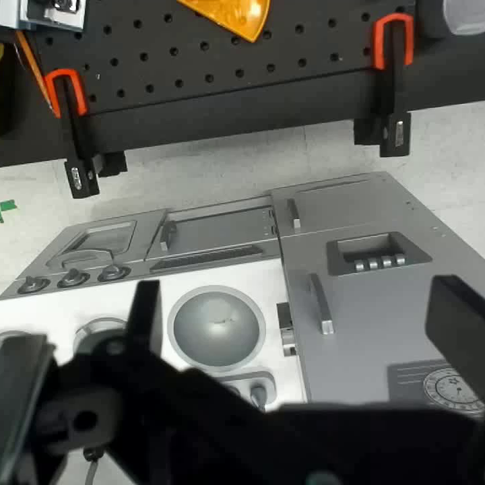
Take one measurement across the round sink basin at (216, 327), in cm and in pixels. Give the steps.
Real size ≈ 16.2 cm
Edge pixels: (171, 313), (262, 343)
Apparent size = √((262 - 171)² + (343 - 313)²) = 96 px
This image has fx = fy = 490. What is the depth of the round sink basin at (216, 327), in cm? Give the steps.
Depth = focal length × real size / apparent size = 490 × 16.2 / 96 = 82.7 cm
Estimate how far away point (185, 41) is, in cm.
40.8
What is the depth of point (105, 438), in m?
0.114
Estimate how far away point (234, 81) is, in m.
0.416
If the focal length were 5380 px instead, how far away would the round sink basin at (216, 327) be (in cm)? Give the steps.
Depth = focal length × real size / apparent size = 5380 × 16.2 / 96 = 907.9 cm
